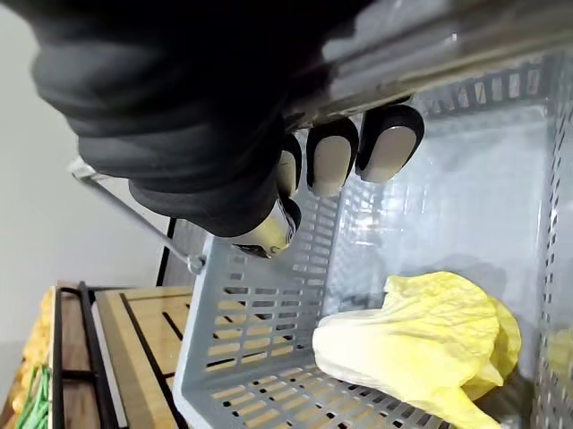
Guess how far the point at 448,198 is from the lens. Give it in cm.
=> 29.8 cm
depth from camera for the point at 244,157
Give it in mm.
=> 65 mm
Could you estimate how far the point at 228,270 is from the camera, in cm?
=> 26.7 cm
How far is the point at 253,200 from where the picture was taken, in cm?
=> 7.9 cm
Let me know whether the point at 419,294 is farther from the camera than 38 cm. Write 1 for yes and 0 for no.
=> 0
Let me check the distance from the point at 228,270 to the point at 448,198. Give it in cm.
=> 24.8 cm
